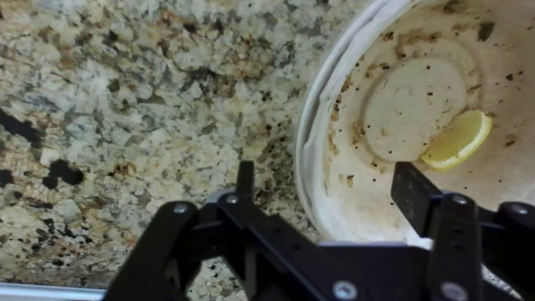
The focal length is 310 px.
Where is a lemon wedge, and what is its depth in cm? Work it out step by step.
Position in the image: (457, 140)
Edges: (445, 128), (471, 154)
Apparent size = √((471 - 445)² + (154 - 128)²) = 37 px
Physical size ≈ 2.6 cm
Depth = focal length × physical size / apparent size = 310 × 2.6 / 37 = 21.8 cm
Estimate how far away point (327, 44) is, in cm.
21.0
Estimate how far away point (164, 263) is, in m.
0.085
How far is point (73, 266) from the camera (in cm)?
25.9
